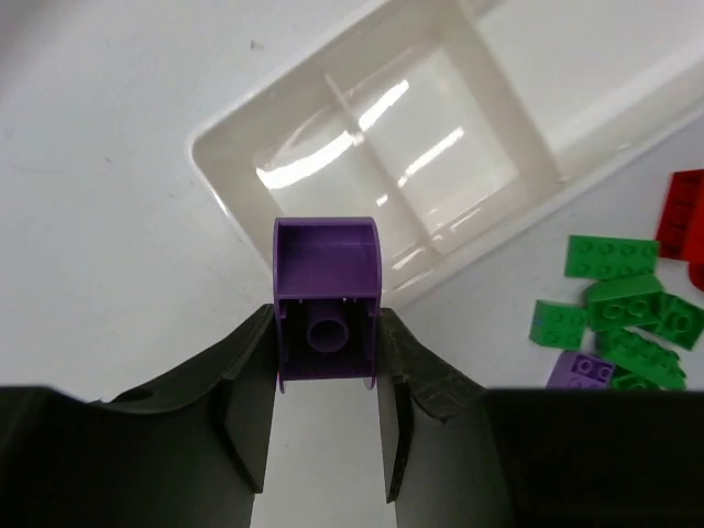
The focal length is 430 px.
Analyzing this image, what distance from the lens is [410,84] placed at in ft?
1.001

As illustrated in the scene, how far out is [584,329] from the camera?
1.031 ft

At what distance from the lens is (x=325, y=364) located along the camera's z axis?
14.5cm

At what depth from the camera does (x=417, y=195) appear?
31.7 cm

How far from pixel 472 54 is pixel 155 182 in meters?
0.237

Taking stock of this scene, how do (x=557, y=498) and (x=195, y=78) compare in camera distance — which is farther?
(x=195, y=78)

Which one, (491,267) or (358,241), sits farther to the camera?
(491,267)

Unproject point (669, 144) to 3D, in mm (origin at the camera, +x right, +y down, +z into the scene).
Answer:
(239, -91, 313)

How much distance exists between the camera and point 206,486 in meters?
0.070

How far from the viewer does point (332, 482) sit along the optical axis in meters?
0.354

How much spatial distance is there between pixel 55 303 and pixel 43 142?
0.122 metres

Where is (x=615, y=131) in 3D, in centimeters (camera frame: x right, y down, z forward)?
(19.6, -9.8, 30.7)

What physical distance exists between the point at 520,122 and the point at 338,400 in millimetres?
239

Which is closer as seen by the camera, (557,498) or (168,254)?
(557,498)

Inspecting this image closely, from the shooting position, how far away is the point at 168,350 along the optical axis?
33.9 centimetres

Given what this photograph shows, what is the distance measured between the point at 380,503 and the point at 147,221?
11.53 inches

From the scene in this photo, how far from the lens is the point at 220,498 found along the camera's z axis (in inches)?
3.05
